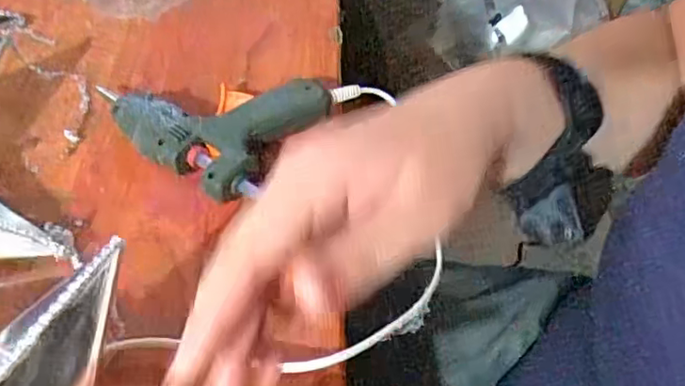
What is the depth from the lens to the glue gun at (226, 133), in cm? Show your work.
Edge pixels: (111, 113), (332, 105)
Actual size across the view ≈ 15.1 cm
Apparent size = √((332 - 111)² + (113 - 105)²) = 221 px
Focal length ≈ 610 px
Depth = focal length × actual size / apparent size = 610 × 15.1 / 221 = 41.7 cm
